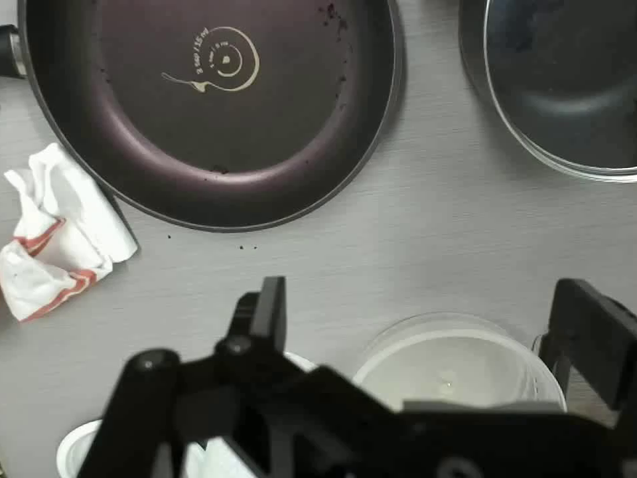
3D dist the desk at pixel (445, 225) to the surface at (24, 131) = 17.5 in.
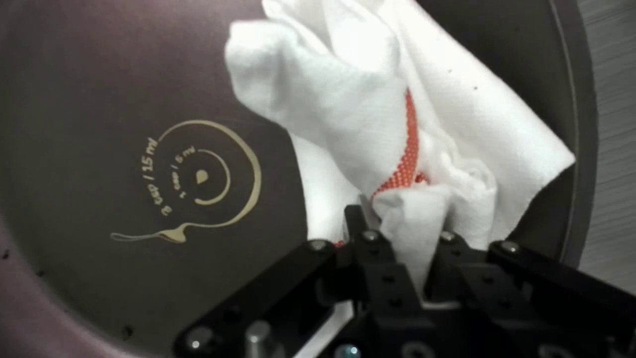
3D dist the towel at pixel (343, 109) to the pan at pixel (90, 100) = 5.0 in.
